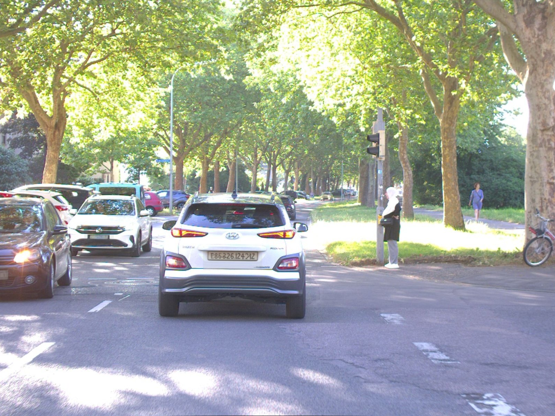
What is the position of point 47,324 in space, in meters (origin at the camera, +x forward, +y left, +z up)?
(13.84, 2.69, -1.35)

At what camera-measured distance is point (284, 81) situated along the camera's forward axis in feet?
211

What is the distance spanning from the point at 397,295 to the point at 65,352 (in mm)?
8225

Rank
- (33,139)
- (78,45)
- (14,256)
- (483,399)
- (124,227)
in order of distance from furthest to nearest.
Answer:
(33,139) → (78,45) → (124,227) → (14,256) → (483,399)

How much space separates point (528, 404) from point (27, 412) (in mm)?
3705

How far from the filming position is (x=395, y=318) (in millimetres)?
15171

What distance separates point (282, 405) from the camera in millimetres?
8777

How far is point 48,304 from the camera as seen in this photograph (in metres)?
16.5

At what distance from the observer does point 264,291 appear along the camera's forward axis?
1364 centimetres

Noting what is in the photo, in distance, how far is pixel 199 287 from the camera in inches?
538

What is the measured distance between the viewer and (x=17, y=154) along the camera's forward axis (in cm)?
7026

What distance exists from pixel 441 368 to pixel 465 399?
5.01ft

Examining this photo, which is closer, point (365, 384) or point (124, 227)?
point (365, 384)

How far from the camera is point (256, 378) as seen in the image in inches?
399

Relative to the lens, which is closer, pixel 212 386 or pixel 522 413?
pixel 522 413

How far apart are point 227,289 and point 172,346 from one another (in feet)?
5.65

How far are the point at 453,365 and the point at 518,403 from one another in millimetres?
1993

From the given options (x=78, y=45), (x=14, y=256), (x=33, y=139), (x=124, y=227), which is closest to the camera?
(x=14, y=256)

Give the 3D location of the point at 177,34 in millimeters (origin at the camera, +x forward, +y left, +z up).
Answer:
(43746, 3674, 6348)

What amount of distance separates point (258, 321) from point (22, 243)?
165 inches

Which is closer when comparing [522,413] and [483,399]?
[522,413]

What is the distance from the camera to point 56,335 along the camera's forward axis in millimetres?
12731

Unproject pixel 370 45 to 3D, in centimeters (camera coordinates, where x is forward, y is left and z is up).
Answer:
(4501, -353, 609)
